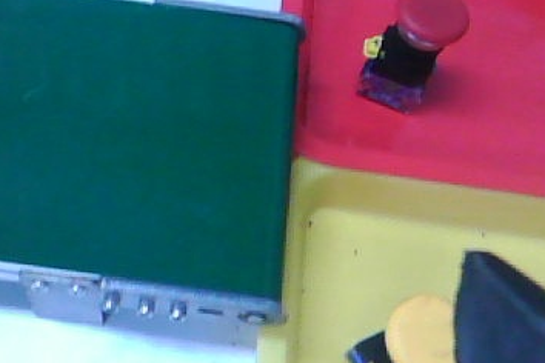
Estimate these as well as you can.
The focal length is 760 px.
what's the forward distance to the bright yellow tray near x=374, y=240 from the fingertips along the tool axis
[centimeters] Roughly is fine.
~26 cm
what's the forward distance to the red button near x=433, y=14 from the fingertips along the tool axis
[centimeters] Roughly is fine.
~28 cm
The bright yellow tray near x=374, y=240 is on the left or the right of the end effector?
Right
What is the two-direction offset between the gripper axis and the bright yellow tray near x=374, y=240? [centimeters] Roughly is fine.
Right: 8 cm, down: 14 cm
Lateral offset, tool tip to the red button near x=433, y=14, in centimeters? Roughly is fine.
Right: 11 cm
